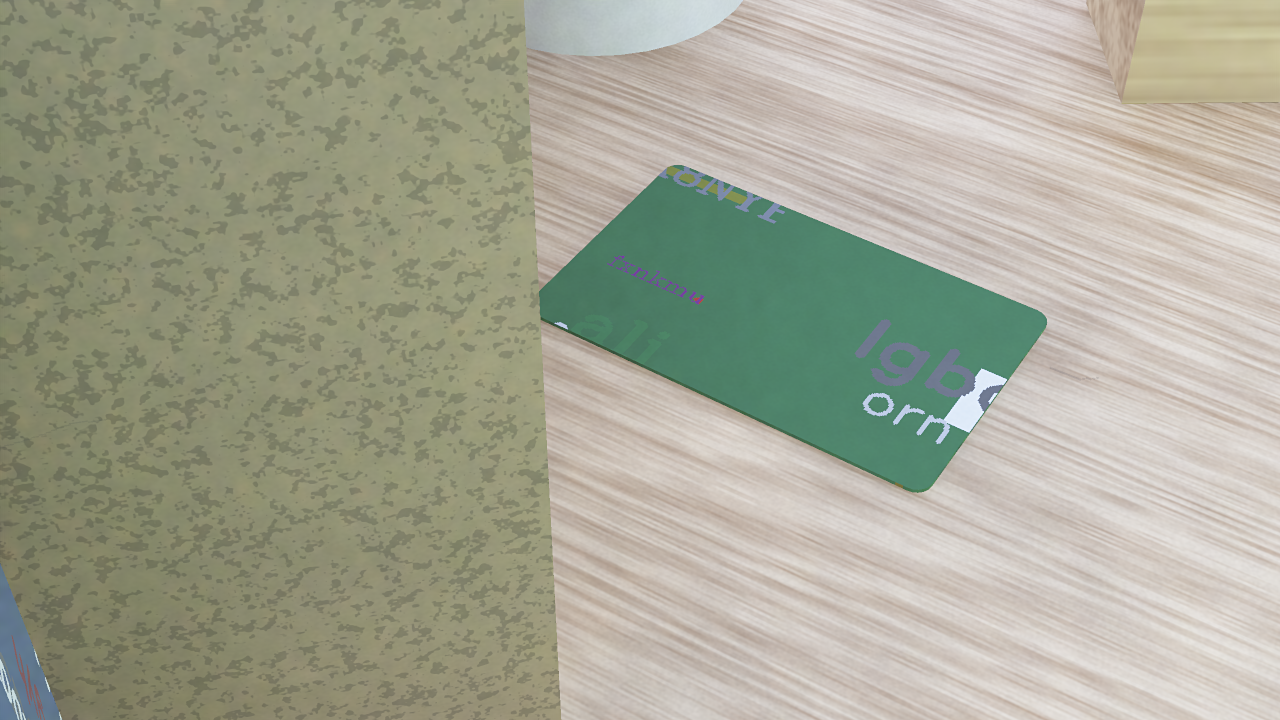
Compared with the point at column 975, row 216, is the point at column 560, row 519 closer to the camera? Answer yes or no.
yes
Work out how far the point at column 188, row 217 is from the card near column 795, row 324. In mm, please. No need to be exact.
approx 167 millimetres
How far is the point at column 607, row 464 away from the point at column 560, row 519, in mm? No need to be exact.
Looks like 15 millimetres.
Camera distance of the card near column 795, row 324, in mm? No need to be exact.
Maybe 341 millimetres.
